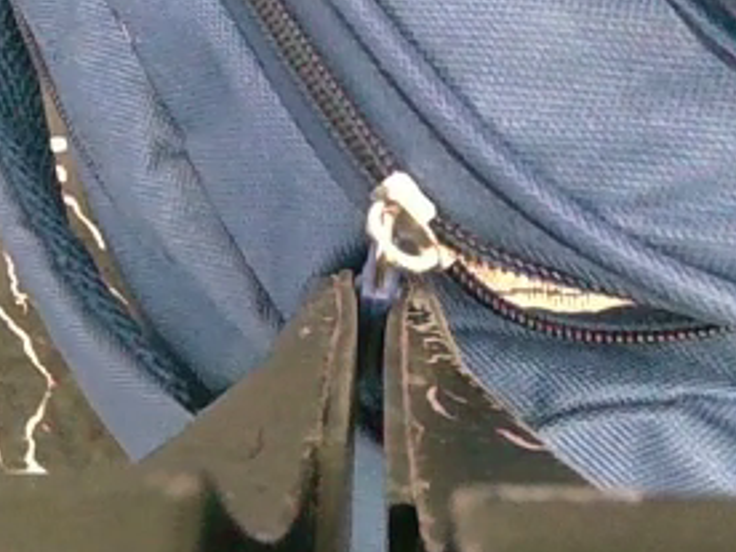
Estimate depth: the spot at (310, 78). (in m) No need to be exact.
0.15 m

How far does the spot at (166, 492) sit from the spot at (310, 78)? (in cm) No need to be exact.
12 cm

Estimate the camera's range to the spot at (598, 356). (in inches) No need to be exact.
6 in

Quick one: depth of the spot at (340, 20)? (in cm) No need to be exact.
14 cm

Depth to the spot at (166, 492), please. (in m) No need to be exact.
0.04 m

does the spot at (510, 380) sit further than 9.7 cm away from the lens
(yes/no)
yes

